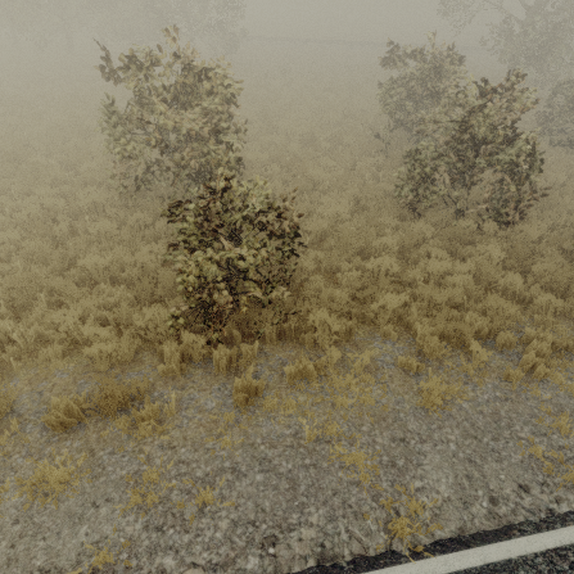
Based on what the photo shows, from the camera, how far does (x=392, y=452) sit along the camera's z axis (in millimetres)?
5155

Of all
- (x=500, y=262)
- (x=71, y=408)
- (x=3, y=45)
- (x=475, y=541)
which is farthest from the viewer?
(x=3, y=45)

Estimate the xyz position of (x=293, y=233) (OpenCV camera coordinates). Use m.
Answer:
(0.11, -0.86, 6.84)

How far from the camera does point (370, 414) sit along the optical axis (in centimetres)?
565

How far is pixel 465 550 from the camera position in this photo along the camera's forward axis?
4067mm

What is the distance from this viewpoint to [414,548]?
4.13 metres

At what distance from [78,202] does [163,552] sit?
851cm

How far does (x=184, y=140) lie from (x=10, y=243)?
14.5ft

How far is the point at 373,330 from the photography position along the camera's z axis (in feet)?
24.1

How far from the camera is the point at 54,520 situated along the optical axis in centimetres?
428

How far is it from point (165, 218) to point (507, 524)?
27.4 feet

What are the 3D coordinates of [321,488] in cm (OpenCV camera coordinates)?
(41, 241, 471)

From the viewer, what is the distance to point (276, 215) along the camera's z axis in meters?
6.25

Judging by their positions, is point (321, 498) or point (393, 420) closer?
point (321, 498)

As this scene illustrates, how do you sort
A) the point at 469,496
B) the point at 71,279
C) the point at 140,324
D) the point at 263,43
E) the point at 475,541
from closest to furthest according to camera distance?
the point at 475,541 < the point at 469,496 < the point at 140,324 < the point at 71,279 < the point at 263,43

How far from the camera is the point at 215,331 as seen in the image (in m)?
7.24

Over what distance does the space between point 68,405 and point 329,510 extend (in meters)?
3.53

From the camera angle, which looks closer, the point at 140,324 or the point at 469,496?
the point at 469,496

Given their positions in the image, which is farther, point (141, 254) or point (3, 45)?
point (3, 45)

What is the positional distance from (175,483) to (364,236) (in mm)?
6722

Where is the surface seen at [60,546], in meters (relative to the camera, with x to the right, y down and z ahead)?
(-2.35, 2.70, 4.08)

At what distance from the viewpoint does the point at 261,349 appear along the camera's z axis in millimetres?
6744
